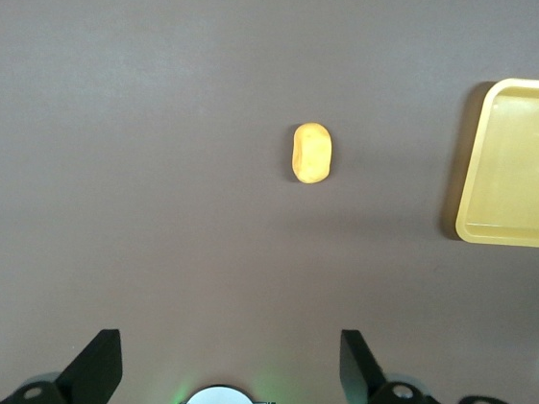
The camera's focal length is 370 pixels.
### The oblong yellow-orange potato near (312, 148) — how much sideways and how much up or down to line up? In inches, please. Roughly is fine. Answer in JSON. Positive means right and up.
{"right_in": 4, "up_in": 5}

### What's the approach-axis offset to the oblong yellow-orange potato near (312, 148) from the fingertips? In inches, please. Roughly is fine. Answer in JSON.
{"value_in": 16}

